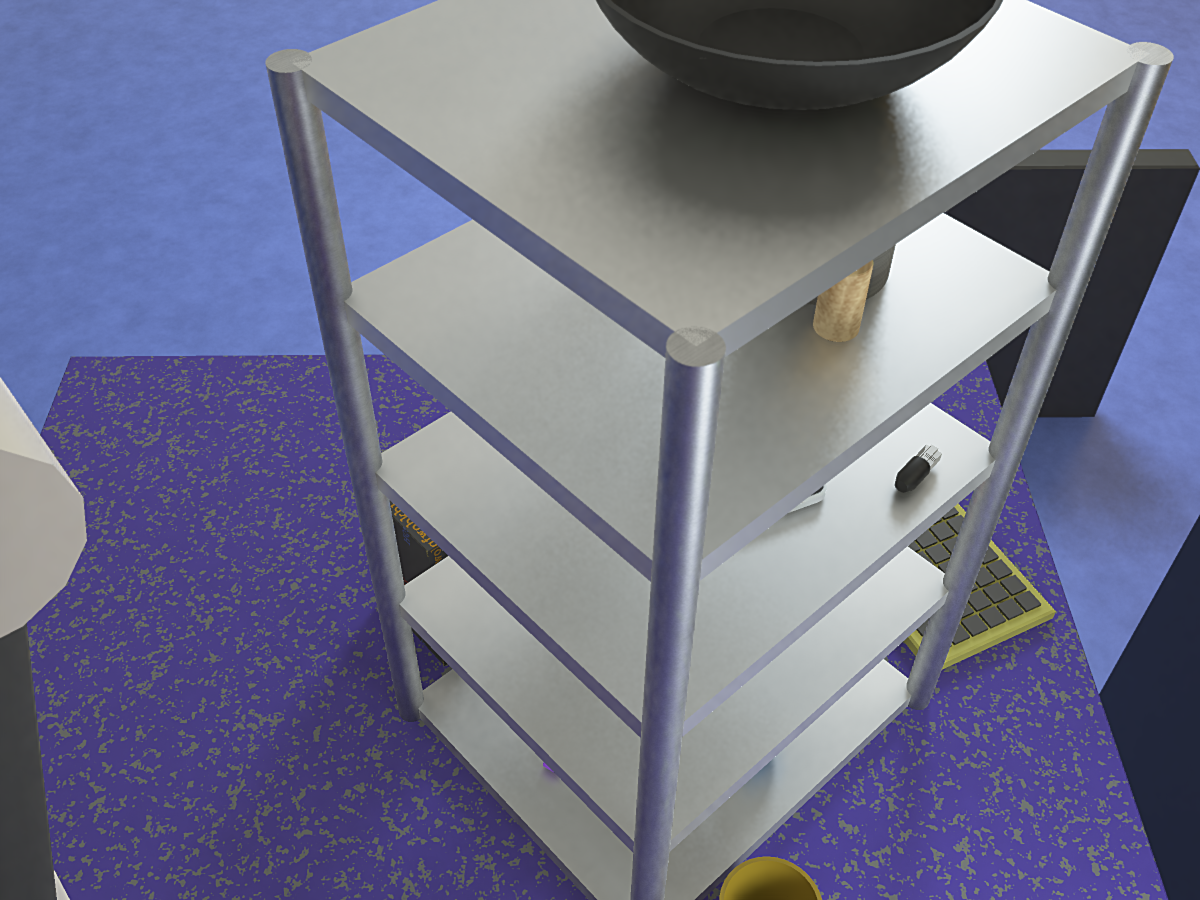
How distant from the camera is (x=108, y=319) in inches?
107.67

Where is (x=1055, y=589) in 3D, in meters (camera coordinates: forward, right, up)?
(1.100, 0.401, -0.123)

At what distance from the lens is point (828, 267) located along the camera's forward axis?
493 mm

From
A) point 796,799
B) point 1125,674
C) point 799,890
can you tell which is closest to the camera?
point 799,890

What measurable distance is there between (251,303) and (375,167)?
567 mm

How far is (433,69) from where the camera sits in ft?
1.917

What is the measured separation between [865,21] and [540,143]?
18.4 cm

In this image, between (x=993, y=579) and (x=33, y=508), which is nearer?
(x=33, y=508)

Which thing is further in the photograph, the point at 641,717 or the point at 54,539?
the point at 641,717

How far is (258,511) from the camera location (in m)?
1.153

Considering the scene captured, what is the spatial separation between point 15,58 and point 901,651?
3.317m

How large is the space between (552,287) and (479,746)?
0.429 m

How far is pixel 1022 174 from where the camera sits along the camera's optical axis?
2115 mm

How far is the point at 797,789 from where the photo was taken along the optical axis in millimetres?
949

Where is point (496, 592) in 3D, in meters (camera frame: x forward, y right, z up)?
(0.734, -0.061, -0.084)

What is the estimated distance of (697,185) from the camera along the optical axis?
523 millimetres

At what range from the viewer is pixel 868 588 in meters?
0.905
